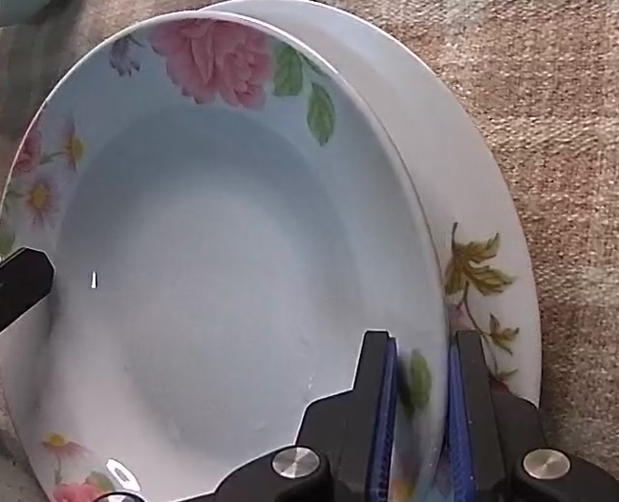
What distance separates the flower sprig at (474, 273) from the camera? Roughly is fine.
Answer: ~0.13 meters.
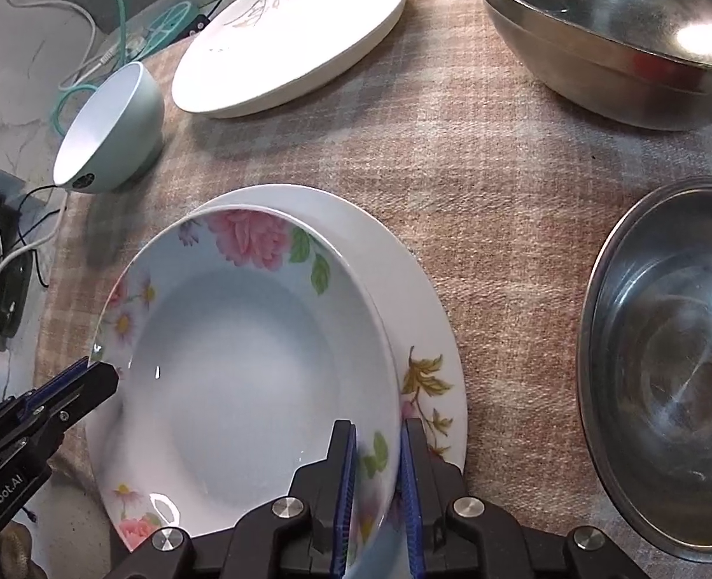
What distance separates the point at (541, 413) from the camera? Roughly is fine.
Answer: ~0.13 meters.
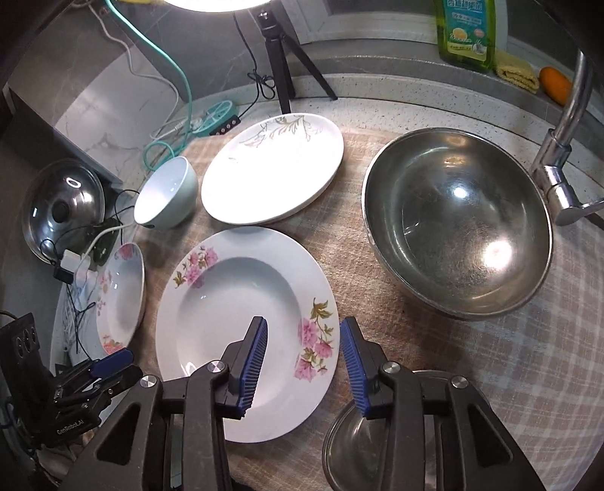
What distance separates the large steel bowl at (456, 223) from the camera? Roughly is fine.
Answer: ~0.16 meters.
